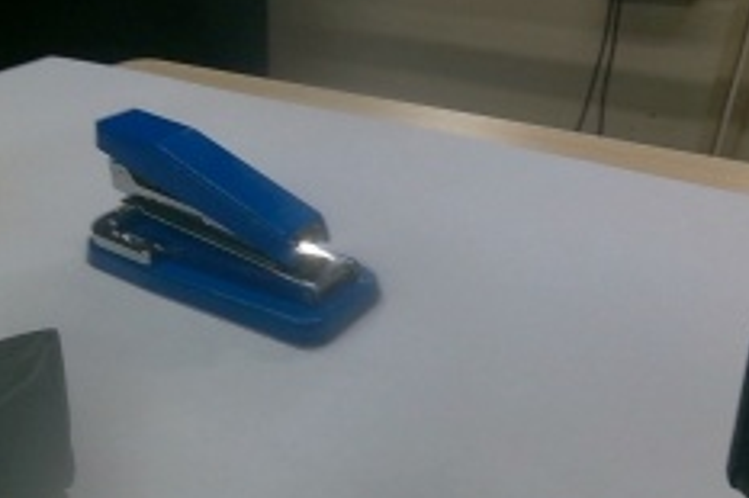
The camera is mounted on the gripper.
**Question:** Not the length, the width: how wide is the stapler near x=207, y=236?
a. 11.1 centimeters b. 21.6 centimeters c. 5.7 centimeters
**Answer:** c.

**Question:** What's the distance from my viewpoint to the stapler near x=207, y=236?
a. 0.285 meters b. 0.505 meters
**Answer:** a.

